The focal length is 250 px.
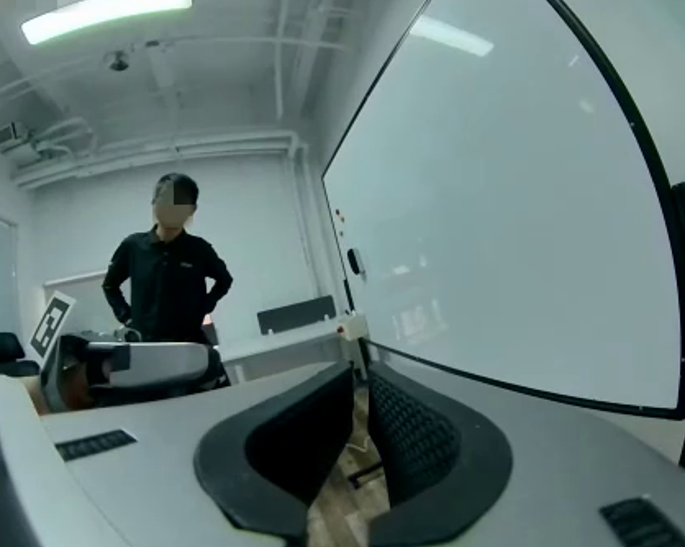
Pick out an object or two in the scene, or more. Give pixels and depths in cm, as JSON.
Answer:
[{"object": "whiteboard", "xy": [518, 212], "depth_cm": 35.2}]

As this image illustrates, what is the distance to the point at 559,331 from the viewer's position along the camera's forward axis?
32.8 centimetres

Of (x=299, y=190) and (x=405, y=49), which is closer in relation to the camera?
(x=405, y=49)

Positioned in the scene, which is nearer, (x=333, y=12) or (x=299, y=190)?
(x=333, y=12)

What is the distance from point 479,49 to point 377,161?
17.60 inches

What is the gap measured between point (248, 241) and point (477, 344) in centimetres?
244.2

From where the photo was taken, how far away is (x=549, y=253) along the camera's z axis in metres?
0.318

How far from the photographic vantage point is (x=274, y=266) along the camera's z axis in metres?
2.587

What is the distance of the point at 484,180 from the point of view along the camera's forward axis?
39.6 centimetres

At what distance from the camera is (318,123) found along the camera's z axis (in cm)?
262.4

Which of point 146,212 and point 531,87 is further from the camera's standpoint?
point 146,212

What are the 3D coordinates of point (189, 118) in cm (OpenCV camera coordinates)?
(-179.9, -169.3, 226.7)

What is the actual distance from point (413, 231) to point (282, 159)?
253.7 centimetres

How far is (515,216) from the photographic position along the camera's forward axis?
0.360 metres

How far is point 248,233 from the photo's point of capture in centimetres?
252.9

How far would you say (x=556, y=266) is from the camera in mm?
313

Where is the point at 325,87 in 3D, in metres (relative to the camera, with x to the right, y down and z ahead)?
(-0.228, -2.015, 2.246)

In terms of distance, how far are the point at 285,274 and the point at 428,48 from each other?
2.409 metres
